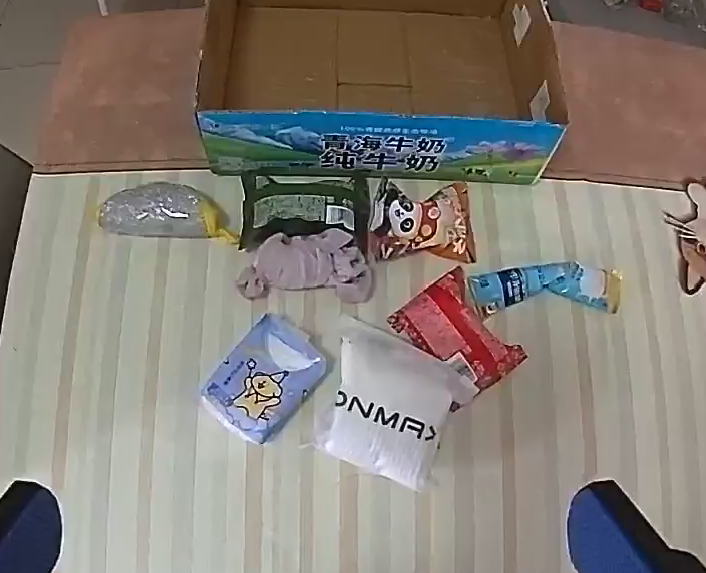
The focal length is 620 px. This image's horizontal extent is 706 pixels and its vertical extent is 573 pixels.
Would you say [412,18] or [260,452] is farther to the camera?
[412,18]

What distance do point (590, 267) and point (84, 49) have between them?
1.931ft

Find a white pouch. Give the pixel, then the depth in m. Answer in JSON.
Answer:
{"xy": [390, 416], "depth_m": 0.432}

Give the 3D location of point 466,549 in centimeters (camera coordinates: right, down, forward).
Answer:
(9.5, 21.3, 46.4)

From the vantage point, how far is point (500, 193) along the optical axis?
0.574 metres

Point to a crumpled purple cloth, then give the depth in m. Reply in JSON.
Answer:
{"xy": [310, 270], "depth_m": 0.533}

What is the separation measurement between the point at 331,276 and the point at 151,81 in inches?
11.56

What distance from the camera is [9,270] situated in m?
0.570

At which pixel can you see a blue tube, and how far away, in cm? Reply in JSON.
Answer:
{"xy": [546, 277], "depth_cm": 53.1}

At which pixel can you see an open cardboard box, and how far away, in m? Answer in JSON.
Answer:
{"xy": [380, 65], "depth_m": 0.611}

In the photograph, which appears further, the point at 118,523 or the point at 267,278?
the point at 267,278

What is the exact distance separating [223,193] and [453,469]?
319 mm

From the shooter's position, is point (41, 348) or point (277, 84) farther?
point (277, 84)

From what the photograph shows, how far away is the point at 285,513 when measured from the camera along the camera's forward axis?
469 mm

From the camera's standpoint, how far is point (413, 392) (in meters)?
0.443

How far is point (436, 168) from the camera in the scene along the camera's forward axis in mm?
537

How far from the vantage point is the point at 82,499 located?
461 millimetres

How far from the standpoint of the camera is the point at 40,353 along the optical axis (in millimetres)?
501

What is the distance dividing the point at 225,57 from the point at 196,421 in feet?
1.149

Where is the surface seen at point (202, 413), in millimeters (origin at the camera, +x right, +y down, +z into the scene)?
(-124, 105, 493)

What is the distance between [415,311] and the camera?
0.510 m
